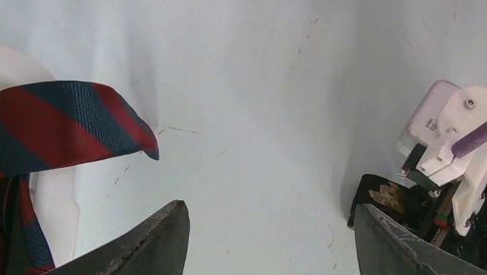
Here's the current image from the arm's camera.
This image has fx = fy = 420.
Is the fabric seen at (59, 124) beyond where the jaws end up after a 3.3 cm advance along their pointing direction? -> yes
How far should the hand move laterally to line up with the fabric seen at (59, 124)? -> From here, 8.8 cm to the left.
